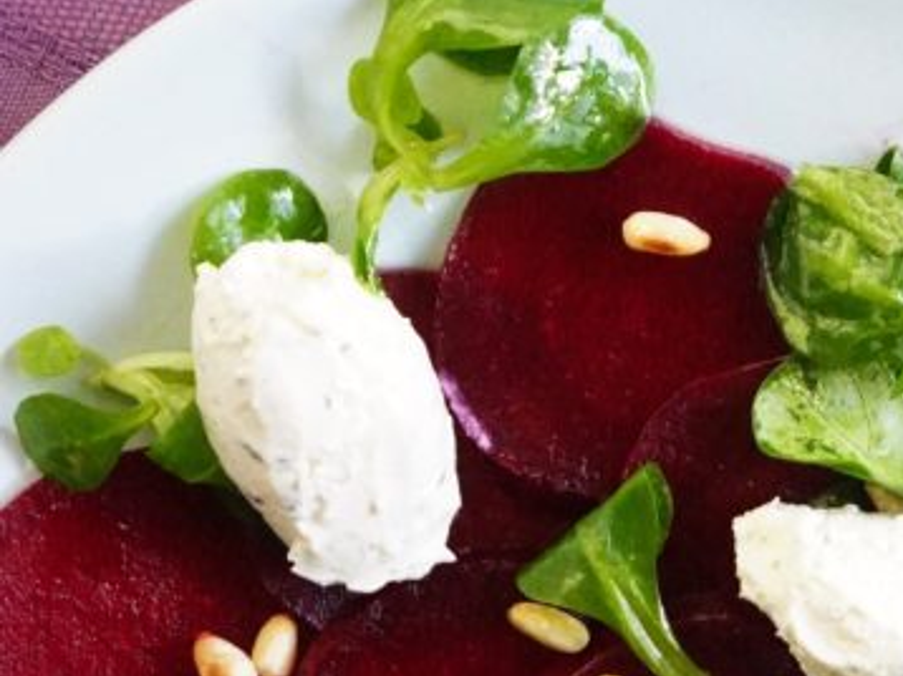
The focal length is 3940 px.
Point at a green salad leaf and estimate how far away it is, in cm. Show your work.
Position in the image: (490, 92)
Opposite edges: (369, 127), (641, 44)
Span in pixels = √((641 - 369)² + (127 - 44)²) = 284 px
True span ≈ 3.6 cm
Distance from the camera = focal length · true span / span in pixels = 3940 · 3.6 / 284 = 49.9 cm
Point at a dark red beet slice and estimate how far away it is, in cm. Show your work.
Position in the image: (599, 306)
Opposite edges: (467, 432), (755, 160)
Span in pixels = √((755 - 467)² + (432 - 160)²) = 396 px
True span ≈ 5.2 cm
Distance from the camera = focal length · true span / span in pixels = 3940 · 5.2 / 396 = 51.7 cm
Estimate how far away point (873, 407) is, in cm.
50.5
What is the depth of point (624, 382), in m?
0.517
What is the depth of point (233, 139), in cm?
52.0
